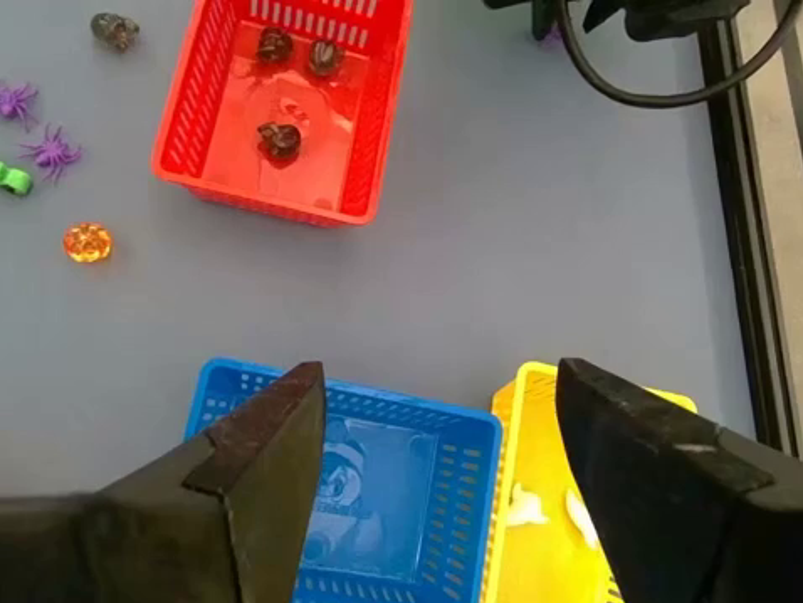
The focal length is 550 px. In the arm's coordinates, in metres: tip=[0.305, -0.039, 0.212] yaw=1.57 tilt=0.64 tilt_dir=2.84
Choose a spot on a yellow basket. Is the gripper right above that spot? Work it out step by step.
Yellow basket: pixel (545, 568)
Going straight down, the gripper lands at: (322, 420)
Gap right in the image ≈ 0.138 m
Gap up in the image ≈ -0.086 m
Image right, in the arm's axes = (cos(yaw), sin(yaw)) = (cos(1.57), sin(1.57)) = (0.001, 1.000)
Image up, in the arm's axes = (-sin(yaw), cos(yaw)) = (-1.000, 0.001)
Move = gap right · image right + gap up · image up = 0.138 · (0.001, 1.000) + (-0.086) · (-1.000, 0.001) = (0.086, 0.138) m
Goal = tip + move = (0.305, -0.039) + (0.086, 0.138) = (0.391, 0.099) m
Length of the move = √(0.086² + 0.138²) = 0.163 m
Lined up (within 0.02 m)? 0.163 ≥ 0.02, so no
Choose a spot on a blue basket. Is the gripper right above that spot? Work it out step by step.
Blue basket: pixel (395, 543)
Going straight down, the gripper lands at: (322, 420)
Gap right in the image ≈ 0.044 m
Gap up in the image ≈ -0.068 m
Image right, in the arm's axes = (cos(yaw), sin(yaw)) = (cos(1.57), sin(1.57)) = (0.001, 1.000)
Image up, in the arm's axes = (-sin(yaw), cos(yaw)) = (-1.000, 0.001)
Move = gap right · image right + gap up · image up = 0.044 · (0.001, 1.000) + (-0.068) · (-1.000, 0.001) = (0.068, 0.044) m
Goal = tip + move = (0.305, -0.039) + (0.068, 0.044) = (0.373, 0.005) m
Length of the move = √(0.068² + 0.044²) = 0.081 m
Lined up (within 0.02 m)? 0.081 ≥ 0.02, so no
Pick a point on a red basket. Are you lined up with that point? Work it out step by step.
Red basket: pixel (234, 93)
Going straight down, the gripper lands at: (322, 420)
Gap right in the image ≈ -0.063 m
Gap up in the image ≈ 0.197 m
Image right, in the arm's axes = (cos(yaw), sin(yaw)) = (cos(1.57), sin(1.57)) = (0.001, 1.000)
Image up, in the arm's axes = (-sin(yaw), cos(yaw)) = (-1.000, 0.001)
Move = gap right · image right + gap up · image up = -0.063 · (0.001, 1.000) + 0.197 · (-1.000, 0.001) = (-0.197, -0.063) m
Goal = tip + move = (0.305, -0.039) + (-0.197, -0.063) = (0.108, -0.102) m
Length of the move = √((-0.197)² + (-0.063)²) = 0.207 m
Lined up (within 0.02 m)? 0.207 ≥ 0.02, so no
